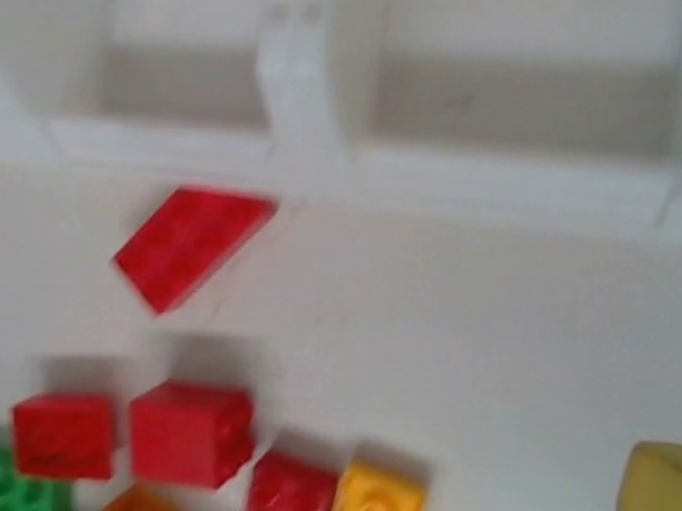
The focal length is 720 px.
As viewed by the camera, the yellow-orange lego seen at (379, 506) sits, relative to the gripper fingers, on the right.
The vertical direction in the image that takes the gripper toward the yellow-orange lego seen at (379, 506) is down.
